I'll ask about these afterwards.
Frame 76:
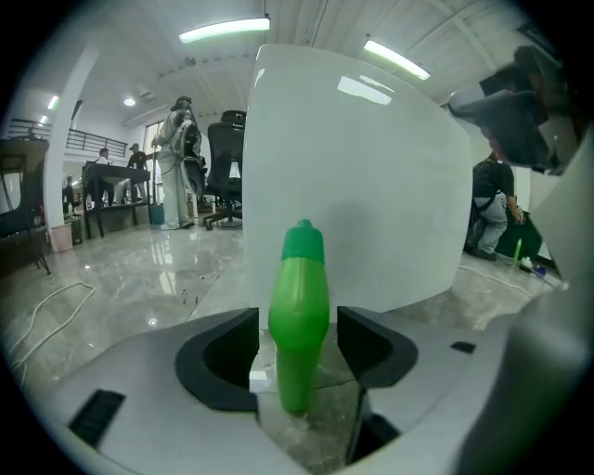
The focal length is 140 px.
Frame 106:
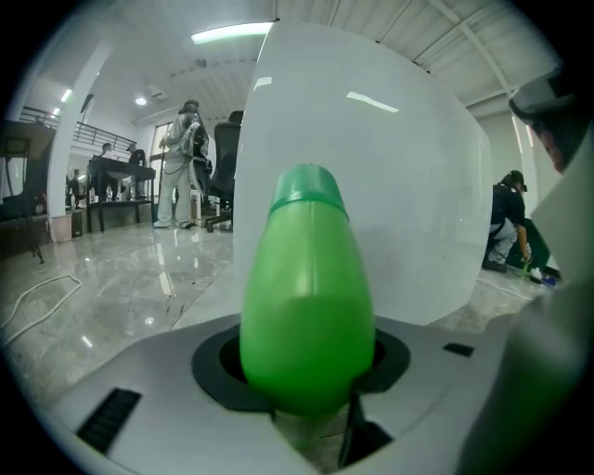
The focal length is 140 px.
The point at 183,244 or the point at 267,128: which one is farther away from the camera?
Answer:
point at 183,244
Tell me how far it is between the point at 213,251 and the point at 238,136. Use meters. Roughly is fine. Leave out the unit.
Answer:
1.07
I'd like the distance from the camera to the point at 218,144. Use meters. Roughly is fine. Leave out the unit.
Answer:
1.03
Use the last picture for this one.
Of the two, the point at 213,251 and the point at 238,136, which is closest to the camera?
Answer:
point at 213,251
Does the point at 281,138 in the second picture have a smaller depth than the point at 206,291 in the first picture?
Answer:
Yes.
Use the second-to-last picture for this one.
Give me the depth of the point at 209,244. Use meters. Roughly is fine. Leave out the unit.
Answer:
0.82
